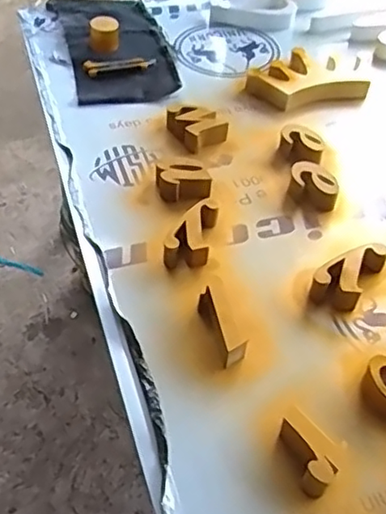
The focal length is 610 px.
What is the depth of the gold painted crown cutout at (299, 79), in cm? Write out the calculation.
Edges: (245, 91), (362, 73)
Real size ≈ 25.6 cm
Size in pixels = √((362 - 245)² + (91 - 73)²) = 118 px
Depth = focal length × real size / size in pixels = 610 × 25.6 / 118 = 132.3 cm
